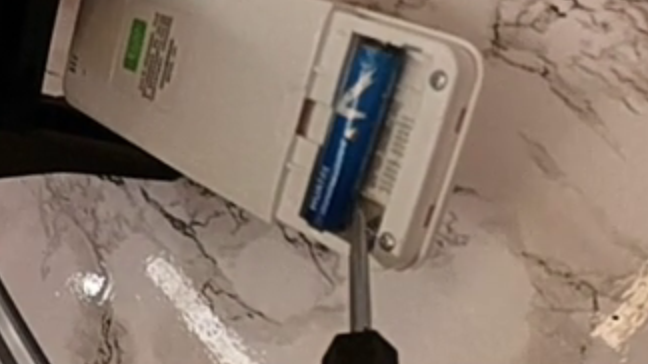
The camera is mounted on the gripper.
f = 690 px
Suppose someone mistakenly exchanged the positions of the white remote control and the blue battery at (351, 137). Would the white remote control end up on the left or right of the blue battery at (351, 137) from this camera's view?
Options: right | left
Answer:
right
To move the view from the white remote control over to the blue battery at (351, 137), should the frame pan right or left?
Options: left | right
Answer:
right
